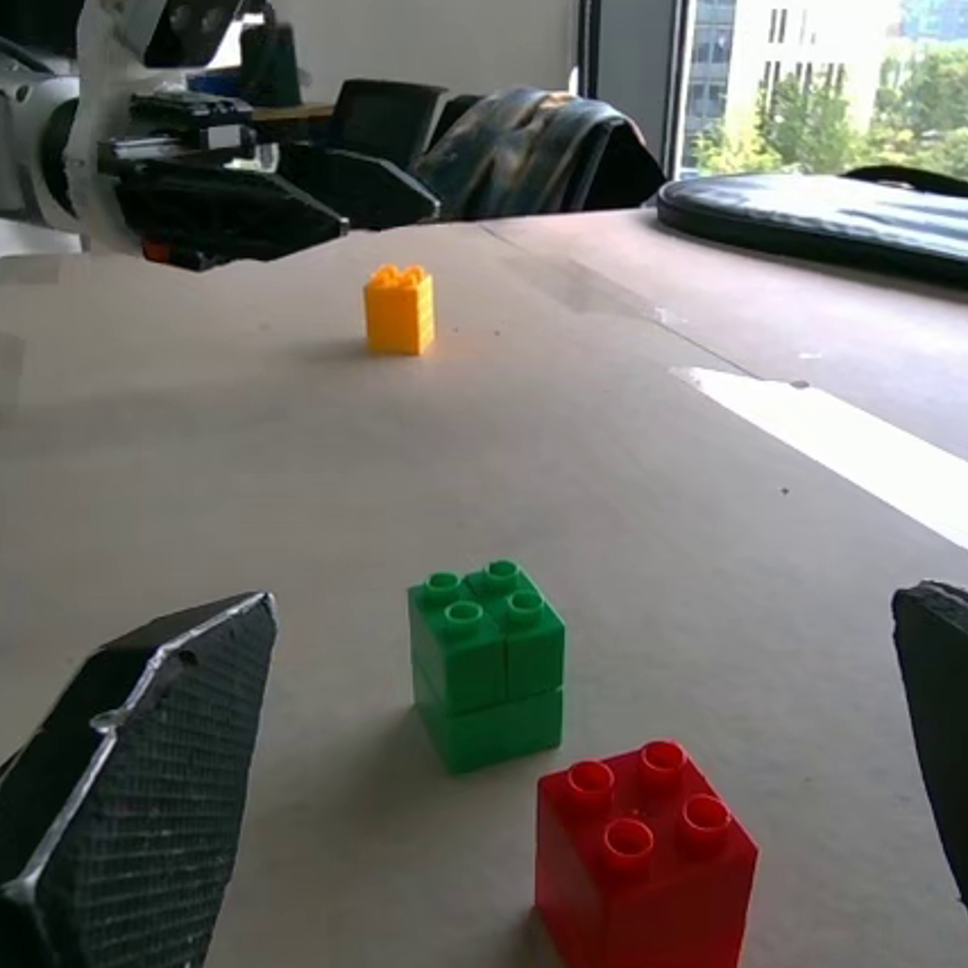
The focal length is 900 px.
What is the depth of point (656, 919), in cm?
15.7
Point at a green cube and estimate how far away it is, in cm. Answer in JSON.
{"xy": [486, 660], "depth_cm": 21.1}
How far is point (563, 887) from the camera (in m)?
0.170
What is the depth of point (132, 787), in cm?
6.8
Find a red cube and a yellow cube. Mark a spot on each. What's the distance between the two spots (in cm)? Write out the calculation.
Red cube: at (640, 876), depth ≈ 15.3 cm
Yellow cube: at (400, 309), depth ≈ 48.0 cm
Gap in the image plane ≈ 19.1 cm
Depth gap = 48.0 - 15.3 = 32.7 cm
Total distance = sqrt(gap in the image plane^2 + depth gap^2) = sqrt(19.1^2 + 32.7^2) = 37.9 cm
